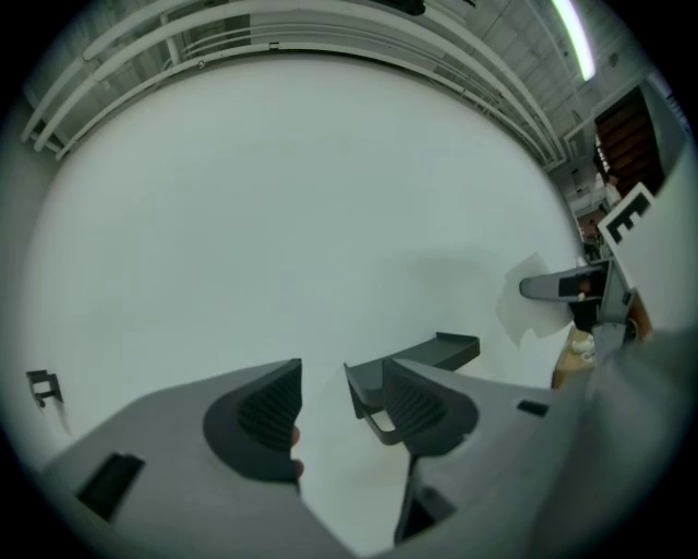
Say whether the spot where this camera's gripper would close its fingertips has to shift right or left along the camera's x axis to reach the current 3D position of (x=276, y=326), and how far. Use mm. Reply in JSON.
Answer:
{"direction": "left", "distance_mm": 113}

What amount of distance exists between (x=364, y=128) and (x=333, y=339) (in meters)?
0.531

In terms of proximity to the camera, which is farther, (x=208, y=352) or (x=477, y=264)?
(x=477, y=264)

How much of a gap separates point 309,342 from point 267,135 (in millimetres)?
452

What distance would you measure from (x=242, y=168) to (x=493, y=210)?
711mm

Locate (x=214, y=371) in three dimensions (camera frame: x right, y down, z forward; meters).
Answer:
(-0.200, 0.138, 0.183)

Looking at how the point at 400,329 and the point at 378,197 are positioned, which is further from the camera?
the point at 378,197

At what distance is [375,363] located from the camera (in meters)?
0.231

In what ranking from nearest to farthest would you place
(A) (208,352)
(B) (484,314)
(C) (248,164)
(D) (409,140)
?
1. (A) (208,352)
2. (C) (248,164)
3. (B) (484,314)
4. (D) (409,140)

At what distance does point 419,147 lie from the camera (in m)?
0.397

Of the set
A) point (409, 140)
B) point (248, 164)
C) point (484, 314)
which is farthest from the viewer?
point (409, 140)

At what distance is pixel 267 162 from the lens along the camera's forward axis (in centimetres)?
27.4

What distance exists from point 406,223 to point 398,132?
1.139ft

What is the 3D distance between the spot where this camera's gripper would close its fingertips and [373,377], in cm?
10.8

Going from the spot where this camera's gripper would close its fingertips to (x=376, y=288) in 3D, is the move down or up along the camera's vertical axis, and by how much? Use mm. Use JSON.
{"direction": "up", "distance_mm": 37}

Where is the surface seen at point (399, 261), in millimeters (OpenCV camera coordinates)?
(90, -31, 289)

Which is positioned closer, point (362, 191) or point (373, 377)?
point (373, 377)

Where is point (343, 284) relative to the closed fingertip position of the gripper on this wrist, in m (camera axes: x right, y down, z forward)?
(-0.019, -0.044, 0.146)

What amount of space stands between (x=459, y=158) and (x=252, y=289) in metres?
0.722

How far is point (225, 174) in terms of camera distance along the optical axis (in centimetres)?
24.9

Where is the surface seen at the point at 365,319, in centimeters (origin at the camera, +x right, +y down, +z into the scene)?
(2.5, 6.4, 25.2)

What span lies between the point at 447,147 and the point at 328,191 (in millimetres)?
512

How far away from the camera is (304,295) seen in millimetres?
239

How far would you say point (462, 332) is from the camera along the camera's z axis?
0.954ft

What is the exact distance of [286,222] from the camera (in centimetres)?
25.7

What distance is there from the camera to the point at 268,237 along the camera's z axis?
0.804ft

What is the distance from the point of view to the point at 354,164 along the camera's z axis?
32.0cm
